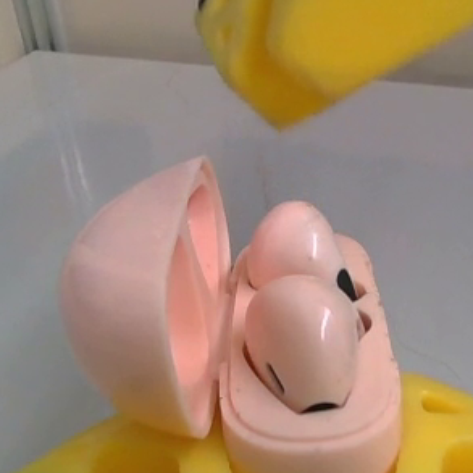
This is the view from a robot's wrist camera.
In a selfie-style mirrored version of this photo, is the pink charging case seen at column 154, row 294 on the right side?
=> Yes.
Which vertical line of a 3x3 composition grid lies closer to the pink charging case seen at column 154, row 294: left or right?
=> Left.
